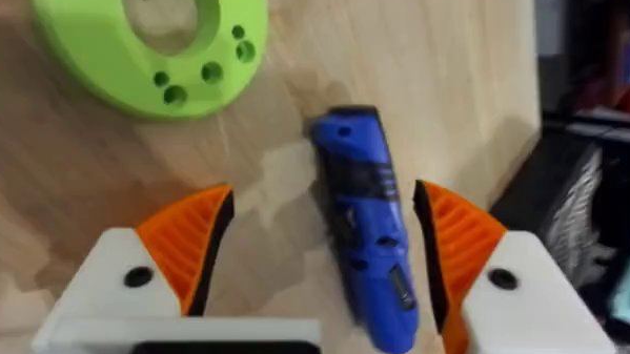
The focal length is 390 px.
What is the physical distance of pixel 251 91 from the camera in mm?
200

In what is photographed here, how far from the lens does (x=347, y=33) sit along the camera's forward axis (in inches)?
9.21

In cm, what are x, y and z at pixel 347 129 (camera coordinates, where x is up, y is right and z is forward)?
(2.6, 1.8, 21.3)

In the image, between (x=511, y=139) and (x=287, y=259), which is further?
(x=511, y=139)

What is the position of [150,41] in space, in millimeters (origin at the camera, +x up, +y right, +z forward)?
(57, -69, 160)

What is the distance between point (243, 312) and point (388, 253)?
0.098m

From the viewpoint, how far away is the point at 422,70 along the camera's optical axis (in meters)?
0.294

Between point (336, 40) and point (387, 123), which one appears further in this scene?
point (387, 123)

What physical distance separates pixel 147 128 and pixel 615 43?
50.01 inches

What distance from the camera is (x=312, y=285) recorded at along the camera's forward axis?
269mm

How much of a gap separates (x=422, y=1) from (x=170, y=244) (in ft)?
0.774

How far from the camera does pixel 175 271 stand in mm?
144

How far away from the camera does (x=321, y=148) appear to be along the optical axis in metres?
0.236

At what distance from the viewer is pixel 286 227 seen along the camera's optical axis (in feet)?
0.787

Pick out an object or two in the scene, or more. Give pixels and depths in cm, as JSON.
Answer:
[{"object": "blue screwdriver", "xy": [365, 228], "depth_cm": 24.1}, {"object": "lime-green disc", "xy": [147, 53], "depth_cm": 14.3}]

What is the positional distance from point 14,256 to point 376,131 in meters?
0.177

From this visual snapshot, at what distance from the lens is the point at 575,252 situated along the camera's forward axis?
494mm

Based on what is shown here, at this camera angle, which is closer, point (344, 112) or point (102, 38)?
point (102, 38)
